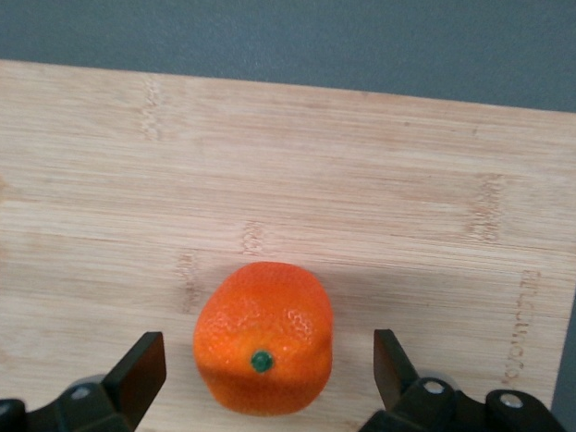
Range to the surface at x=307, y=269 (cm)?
19.6

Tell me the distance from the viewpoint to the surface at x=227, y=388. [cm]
14.8

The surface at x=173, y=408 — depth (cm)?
21.0

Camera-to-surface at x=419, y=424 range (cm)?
8.4

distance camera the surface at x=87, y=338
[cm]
20.8

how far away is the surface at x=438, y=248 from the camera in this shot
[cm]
19.2

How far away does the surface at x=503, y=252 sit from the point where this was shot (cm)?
19.1

